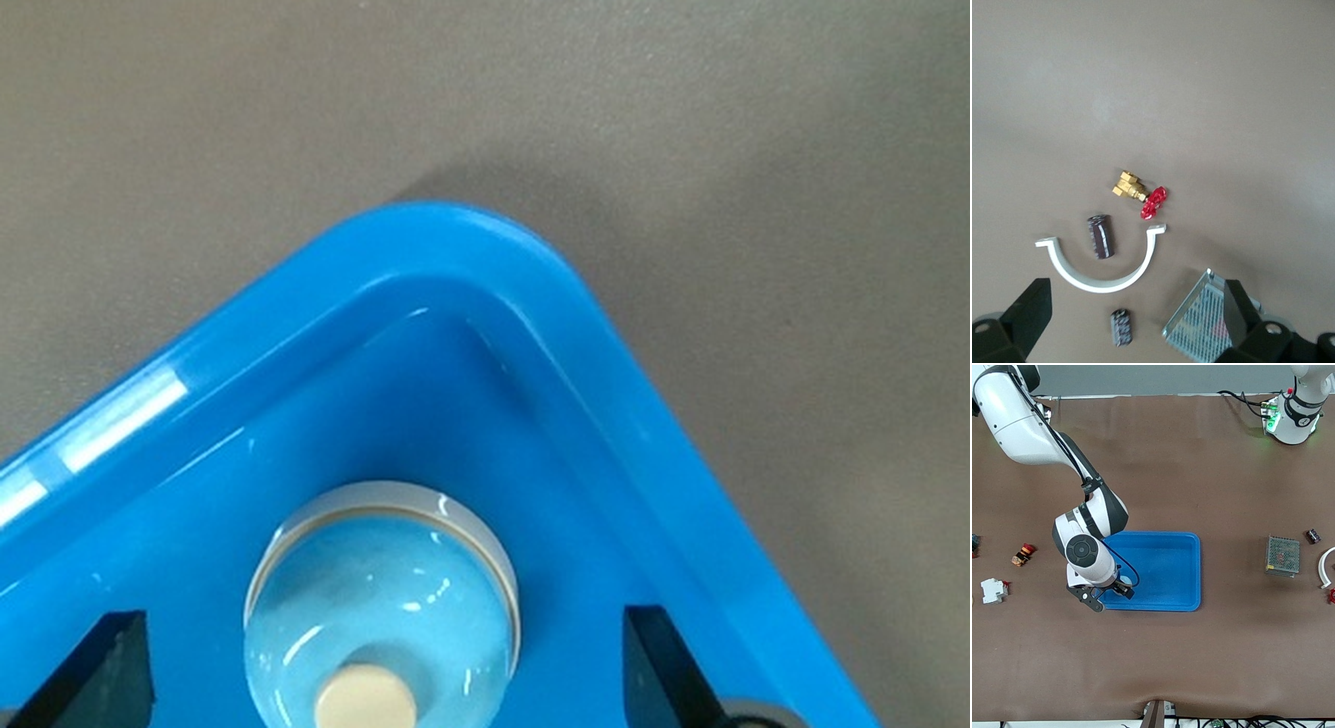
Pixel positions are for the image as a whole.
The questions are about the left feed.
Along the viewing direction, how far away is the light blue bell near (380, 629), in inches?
roughly 6.3 inches
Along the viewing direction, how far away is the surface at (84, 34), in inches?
roughly 6.8 inches
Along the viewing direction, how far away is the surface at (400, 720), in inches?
roughly 6.2 inches
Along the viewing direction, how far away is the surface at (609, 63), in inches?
roughly 6.9 inches
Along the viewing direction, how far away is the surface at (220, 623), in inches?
roughly 7.9 inches
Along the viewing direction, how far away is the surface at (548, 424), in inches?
roughly 7.4 inches
